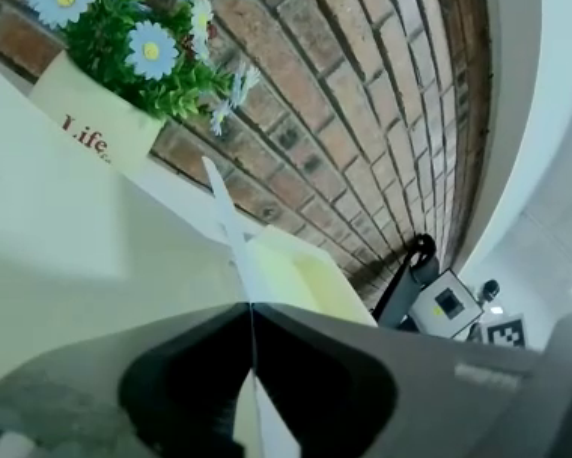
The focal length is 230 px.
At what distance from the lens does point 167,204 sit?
229 millimetres

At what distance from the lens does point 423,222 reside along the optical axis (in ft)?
2.866

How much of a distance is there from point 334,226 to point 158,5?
0.550 meters

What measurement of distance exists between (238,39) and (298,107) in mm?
129

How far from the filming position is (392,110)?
38.3cm

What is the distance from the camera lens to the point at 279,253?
0.372 metres

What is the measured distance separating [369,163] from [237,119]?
1.006 ft

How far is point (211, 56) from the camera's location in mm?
197

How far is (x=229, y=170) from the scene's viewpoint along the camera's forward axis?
325 mm

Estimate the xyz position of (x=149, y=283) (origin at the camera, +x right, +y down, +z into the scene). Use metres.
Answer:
(-0.104, 0.047, 0.160)

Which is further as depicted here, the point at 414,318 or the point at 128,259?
the point at 414,318

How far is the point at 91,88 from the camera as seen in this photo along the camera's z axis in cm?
10.0

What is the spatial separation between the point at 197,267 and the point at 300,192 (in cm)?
26.4

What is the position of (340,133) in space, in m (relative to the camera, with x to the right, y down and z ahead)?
(0.098, -0.160, 0.369)

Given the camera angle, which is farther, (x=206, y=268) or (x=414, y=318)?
(x=414, y=318)

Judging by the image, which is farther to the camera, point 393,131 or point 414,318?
point 414,318

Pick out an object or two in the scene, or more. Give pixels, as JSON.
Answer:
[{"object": "thin white sheet", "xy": [223, 219]}]

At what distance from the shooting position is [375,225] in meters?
0.680
